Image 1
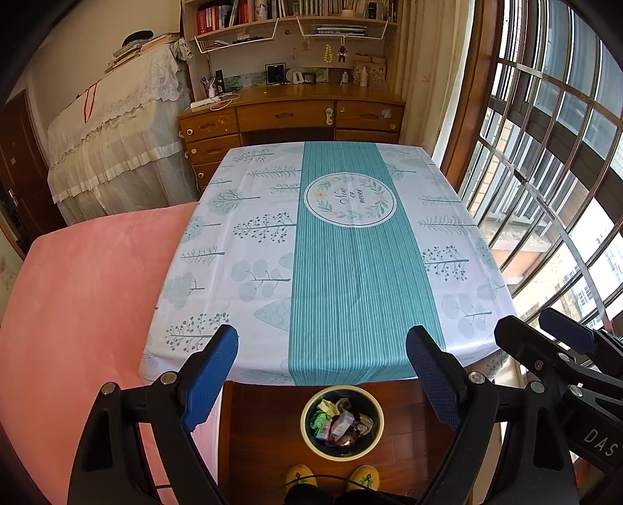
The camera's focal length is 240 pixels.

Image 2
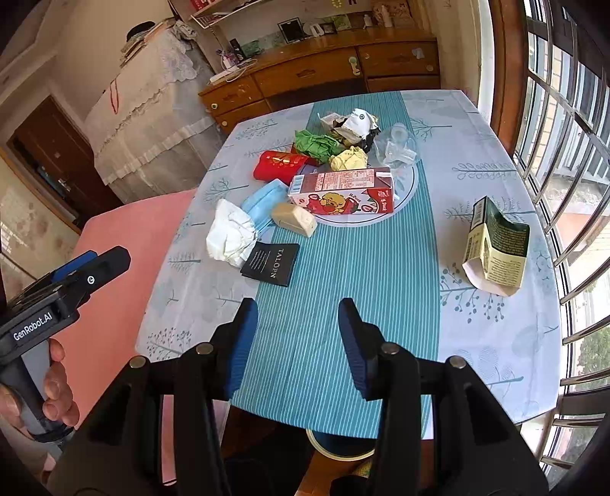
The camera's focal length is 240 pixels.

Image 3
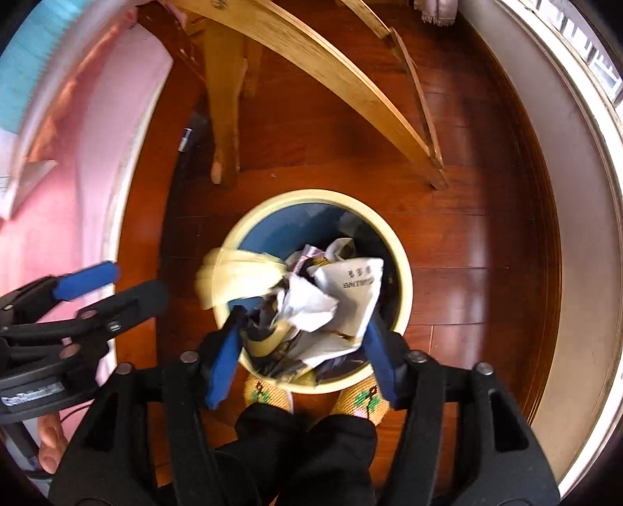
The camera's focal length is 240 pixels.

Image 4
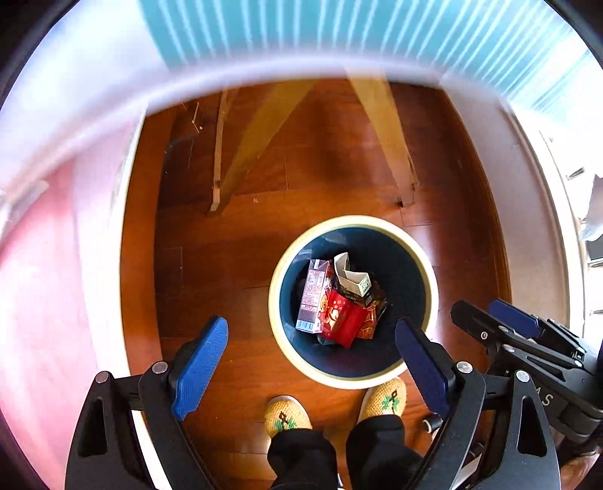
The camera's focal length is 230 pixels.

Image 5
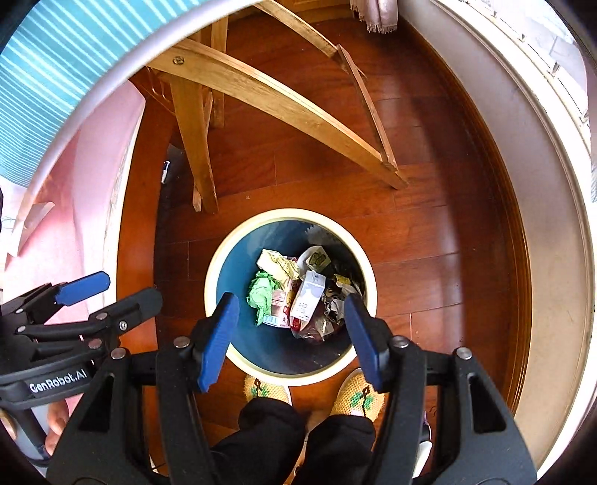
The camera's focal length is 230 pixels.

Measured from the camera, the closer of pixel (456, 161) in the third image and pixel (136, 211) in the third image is pixel (136, 211) in the third image.
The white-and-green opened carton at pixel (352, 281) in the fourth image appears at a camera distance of 17 inches.
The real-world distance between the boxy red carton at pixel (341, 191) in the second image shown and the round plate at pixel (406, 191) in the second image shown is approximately 4 inches.
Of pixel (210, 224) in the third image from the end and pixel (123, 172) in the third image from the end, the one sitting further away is pixel (210, 224) in the third image from the end.
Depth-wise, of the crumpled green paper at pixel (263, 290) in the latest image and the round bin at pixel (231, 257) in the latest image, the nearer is the round bin.
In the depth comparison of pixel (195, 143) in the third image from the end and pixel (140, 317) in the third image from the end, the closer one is pixel (140, 317) in the third image from the end.
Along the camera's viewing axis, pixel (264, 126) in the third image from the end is 24 inches out.
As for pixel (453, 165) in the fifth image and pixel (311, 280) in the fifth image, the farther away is pixel (453, 165) in the fifth image.
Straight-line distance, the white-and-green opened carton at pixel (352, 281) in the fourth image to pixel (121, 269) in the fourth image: 16 inches.
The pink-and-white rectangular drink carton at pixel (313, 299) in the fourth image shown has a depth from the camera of 17 inches.
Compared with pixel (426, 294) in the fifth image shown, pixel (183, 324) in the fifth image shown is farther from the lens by 6 inches.
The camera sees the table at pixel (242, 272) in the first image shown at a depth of 16 inches.
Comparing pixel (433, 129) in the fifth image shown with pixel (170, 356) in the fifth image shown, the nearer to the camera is pixel (170, 356) in the fifth image shown.
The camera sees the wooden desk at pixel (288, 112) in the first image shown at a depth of 39 inches.
